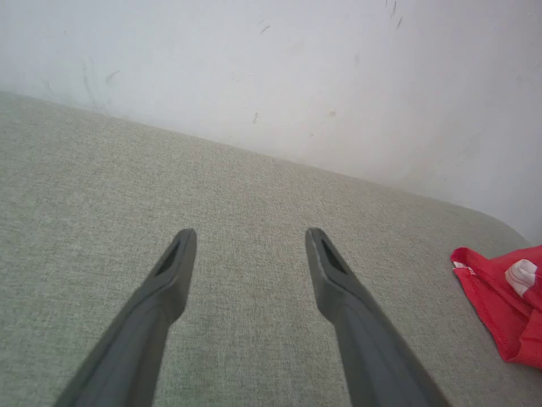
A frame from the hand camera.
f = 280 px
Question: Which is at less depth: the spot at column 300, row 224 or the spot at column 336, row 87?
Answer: The spot at column 300, row 224

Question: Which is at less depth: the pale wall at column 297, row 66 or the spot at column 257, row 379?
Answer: The spot at column 257, row 379

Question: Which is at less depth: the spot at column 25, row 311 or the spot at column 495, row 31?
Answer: The spot at column 25, row 311

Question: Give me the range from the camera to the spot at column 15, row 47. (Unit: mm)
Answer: 355 millimeters

